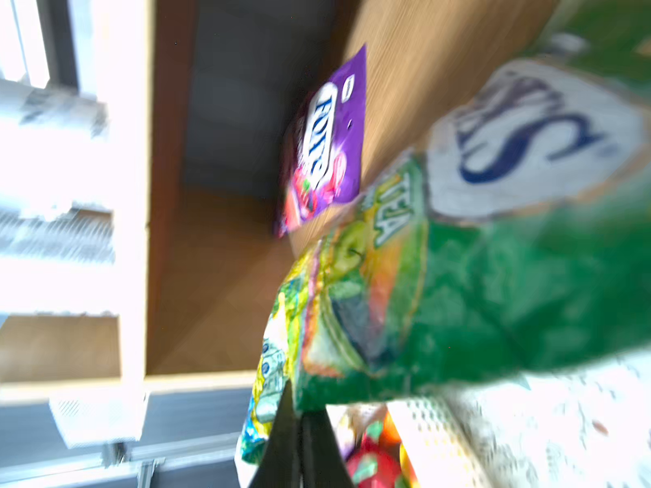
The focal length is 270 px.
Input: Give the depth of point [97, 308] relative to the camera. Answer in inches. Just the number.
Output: 6.3
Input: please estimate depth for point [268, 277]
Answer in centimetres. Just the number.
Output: 29.4
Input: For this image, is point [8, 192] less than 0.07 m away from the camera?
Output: no
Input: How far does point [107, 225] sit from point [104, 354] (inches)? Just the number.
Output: 3.2
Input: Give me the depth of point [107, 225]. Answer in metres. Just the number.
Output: 0.165
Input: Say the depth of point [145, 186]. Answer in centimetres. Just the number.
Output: 10.3
